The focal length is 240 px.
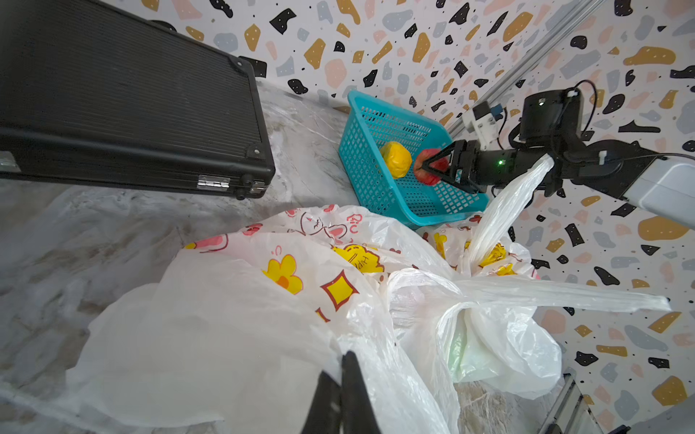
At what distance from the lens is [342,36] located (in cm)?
46.5

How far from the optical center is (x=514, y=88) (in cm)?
70.3

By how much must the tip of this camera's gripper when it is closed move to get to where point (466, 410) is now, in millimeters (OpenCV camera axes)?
(190, 216, 279)

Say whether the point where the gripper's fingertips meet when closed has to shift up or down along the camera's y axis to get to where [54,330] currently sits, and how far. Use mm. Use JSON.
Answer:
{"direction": "down", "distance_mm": 24}

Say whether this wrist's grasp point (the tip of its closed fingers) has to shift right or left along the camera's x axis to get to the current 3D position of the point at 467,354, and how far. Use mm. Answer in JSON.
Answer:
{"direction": "right", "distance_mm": 157}

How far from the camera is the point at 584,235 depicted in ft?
1.97

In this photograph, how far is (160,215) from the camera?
26.3cm

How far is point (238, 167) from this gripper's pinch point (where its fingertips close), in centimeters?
24.4

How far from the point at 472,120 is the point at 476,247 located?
0.796 ft

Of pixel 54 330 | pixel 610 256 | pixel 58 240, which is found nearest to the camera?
pixel 54 330

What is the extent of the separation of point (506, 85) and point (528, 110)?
0.47 m

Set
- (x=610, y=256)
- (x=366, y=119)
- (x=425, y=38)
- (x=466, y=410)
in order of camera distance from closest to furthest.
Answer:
(x=466, y=410) < (x=366, y=119) < (x=425, y=38) < (x=610, y=256)

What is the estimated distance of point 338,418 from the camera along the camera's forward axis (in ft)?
0.21

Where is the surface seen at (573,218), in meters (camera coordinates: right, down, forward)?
(0.581, -0.017, 0.614)

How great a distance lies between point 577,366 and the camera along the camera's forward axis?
61.1cm

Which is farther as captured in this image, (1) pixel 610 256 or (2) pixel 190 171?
(1) pixel 610 256

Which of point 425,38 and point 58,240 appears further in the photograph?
point 425,38

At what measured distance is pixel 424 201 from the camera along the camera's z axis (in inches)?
23.54

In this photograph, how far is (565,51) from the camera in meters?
0.62

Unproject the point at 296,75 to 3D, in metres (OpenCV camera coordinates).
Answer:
(-0.097, -0.289, 0.499)

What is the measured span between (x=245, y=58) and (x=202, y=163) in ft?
0.96

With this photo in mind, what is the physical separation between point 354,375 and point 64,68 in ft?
1.11

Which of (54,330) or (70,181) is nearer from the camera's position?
(54,330)

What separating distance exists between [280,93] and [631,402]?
985mm

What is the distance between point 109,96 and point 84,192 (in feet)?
0.29

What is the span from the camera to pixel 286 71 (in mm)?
486

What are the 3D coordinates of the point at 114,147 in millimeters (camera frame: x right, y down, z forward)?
(-201, -65, 213)
